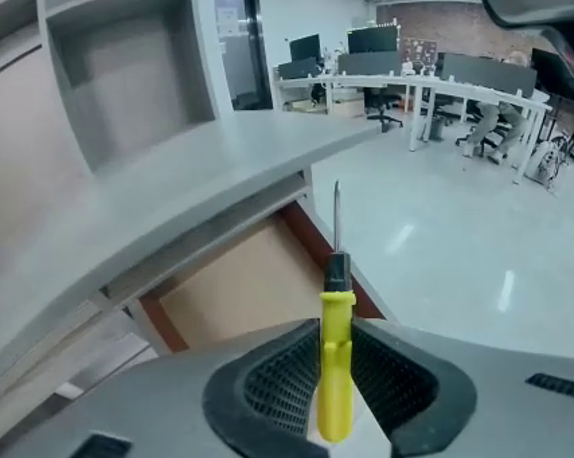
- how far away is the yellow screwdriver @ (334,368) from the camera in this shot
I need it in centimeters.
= 9.8
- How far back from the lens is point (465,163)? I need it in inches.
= 64.8
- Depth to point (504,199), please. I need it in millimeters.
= 1098
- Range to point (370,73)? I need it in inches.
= 73.2
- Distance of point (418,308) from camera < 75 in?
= yes
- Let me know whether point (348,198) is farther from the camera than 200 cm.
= no
